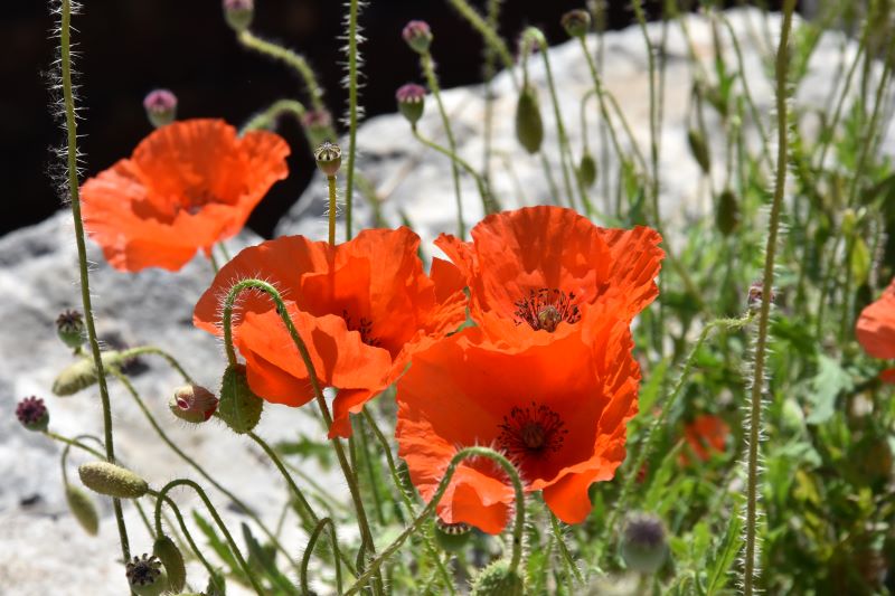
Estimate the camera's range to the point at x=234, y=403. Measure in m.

The point at x=234, y=403 sits about 0.468 meters away.

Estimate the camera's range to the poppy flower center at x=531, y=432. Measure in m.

The poppy flower center at x=531, y=432 sits about 0.491 meters away.

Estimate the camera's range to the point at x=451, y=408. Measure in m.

The point at x=451, y=408 sits about 0.481 meters away.

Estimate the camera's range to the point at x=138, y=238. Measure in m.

The point at x=138, y=238 sits about 0.603 meters away.

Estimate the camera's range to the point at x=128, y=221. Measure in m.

The point at x=128, y=221 sits about 0.608 meters away.

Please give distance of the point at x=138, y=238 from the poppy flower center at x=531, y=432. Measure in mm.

I get 172 millimeters.

